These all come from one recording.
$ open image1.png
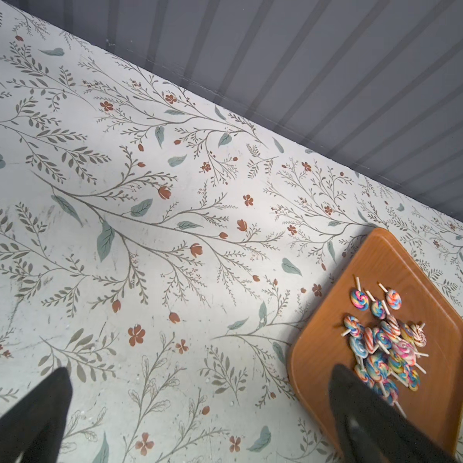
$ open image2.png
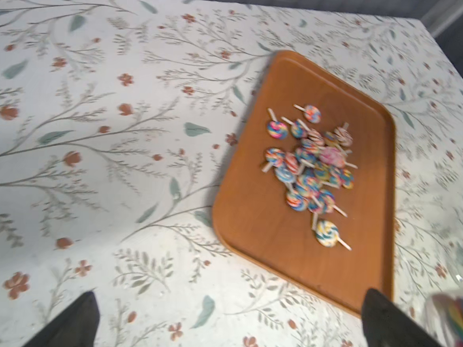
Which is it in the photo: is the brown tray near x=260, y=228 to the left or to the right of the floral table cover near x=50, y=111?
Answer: right
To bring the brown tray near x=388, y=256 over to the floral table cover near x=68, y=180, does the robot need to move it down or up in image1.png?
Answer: up
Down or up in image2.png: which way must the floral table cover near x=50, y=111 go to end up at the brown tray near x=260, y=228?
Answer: down
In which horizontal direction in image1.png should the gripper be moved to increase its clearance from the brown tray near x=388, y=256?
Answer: left
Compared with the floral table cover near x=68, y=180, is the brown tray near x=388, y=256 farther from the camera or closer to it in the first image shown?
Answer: farther
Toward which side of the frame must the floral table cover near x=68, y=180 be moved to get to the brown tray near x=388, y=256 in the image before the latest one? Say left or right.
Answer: right
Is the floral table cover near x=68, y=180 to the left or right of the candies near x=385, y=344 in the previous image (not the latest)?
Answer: left
